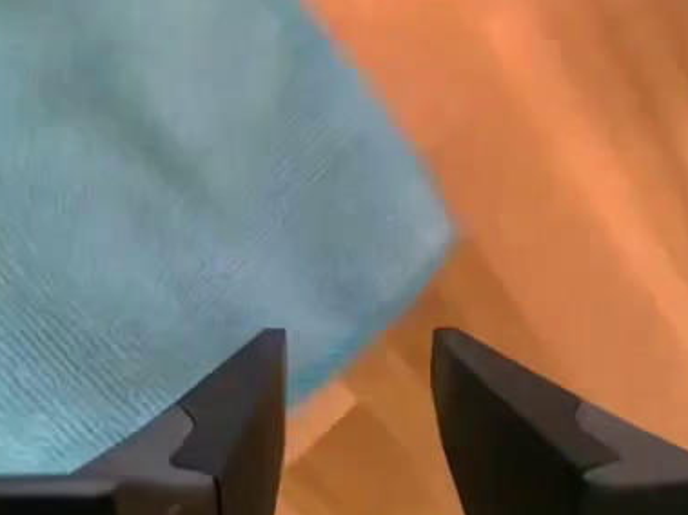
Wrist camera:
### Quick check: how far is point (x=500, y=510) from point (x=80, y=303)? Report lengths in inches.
3.8 in.

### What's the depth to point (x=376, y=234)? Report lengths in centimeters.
15.2 cm.

